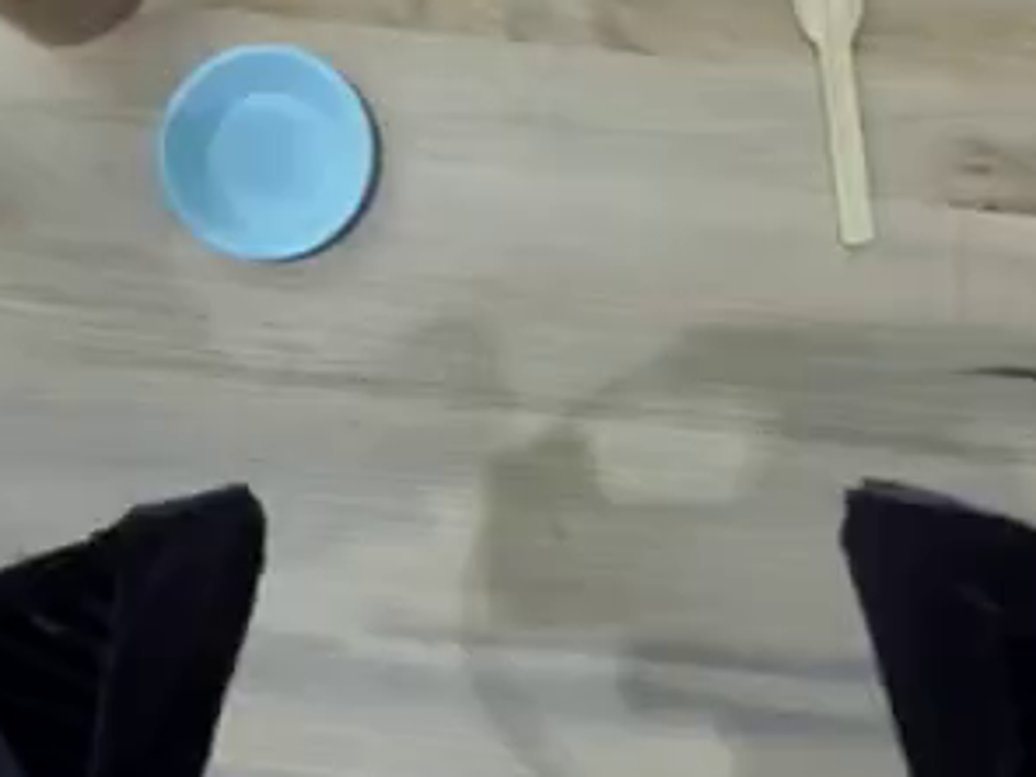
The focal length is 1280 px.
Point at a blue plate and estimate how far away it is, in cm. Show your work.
Pixel: (267, 155)
Edges: (189, 76), (343, 229)
Apparent size = √((343 - 189)² + (229 - 76)²) = 217 px
Real size ≈ 8.0 cm
Distance = focal length × real size / apparent size = 1280 × 8.0 / 217 = 47.2 cm
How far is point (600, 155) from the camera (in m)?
0.481
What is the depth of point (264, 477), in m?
0.486
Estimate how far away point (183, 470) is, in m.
0.487
